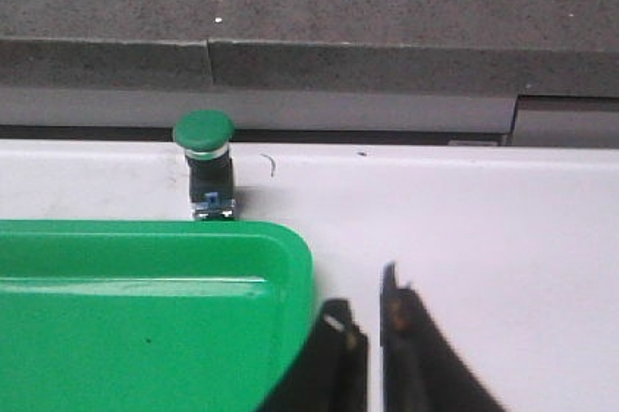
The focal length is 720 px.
[request] I'd like the distance from the camera to the green tray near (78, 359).
[reply] 16.2 inches
[request] Which way in the onboard image, up or down, gets the tool pointing at the green tray?
[reply] Down
[request] Relative to my fingertips, how far to the side is the green button?
[reply] 4.1 inches left
[request] Give the horizontal offset in the image from the fingertips to the green tray.
[reply] 6.4 inches left
[request] I need the approach-axis distance from the fingertips to the green button.
[reply] 13.2 inches
